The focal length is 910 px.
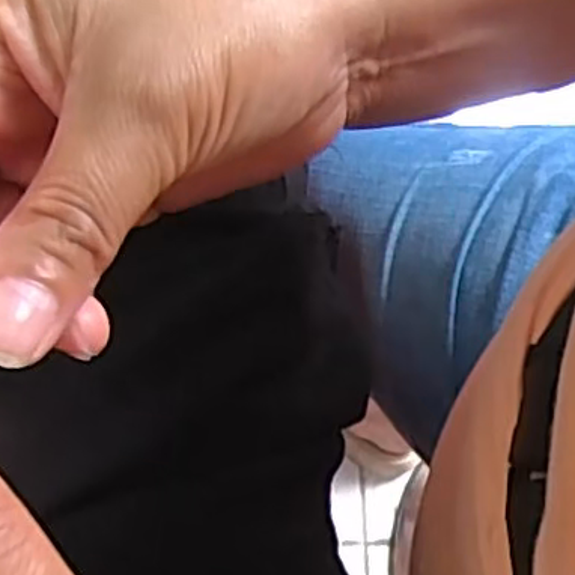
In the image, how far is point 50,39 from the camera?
0.577 feet

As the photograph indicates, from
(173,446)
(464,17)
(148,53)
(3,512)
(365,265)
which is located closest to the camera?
(3,512)

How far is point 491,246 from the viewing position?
0.452m

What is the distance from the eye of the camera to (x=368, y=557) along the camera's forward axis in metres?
0.945

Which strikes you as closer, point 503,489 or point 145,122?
point 145,122

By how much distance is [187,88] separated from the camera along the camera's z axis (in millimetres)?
168

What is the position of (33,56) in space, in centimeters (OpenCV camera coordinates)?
(-5.0, -4.6, 17.7)

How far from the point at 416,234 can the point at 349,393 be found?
17.3cm

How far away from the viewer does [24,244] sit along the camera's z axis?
16.3 centimetres

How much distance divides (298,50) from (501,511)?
0.169 m

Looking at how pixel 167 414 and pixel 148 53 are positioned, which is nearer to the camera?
pixel 148 53

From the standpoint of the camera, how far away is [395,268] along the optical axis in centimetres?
48.4

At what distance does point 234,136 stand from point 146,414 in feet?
0.429

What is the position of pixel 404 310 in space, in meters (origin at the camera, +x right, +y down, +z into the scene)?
(0.060, 0.012, 0.474)

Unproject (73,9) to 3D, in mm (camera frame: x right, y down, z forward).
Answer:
(-42, -54, 174)

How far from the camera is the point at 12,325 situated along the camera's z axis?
0.522 feet

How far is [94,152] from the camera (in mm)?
167

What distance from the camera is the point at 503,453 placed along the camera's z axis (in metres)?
0.289

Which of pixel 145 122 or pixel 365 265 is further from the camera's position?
pixel 365 265

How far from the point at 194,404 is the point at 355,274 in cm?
23.2

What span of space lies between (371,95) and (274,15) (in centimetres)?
4.6

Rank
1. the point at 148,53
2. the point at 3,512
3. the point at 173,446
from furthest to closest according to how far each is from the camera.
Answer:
the point at 173,446 → the point at 148,53 → the point at 3,512

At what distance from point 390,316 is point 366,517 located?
529mm
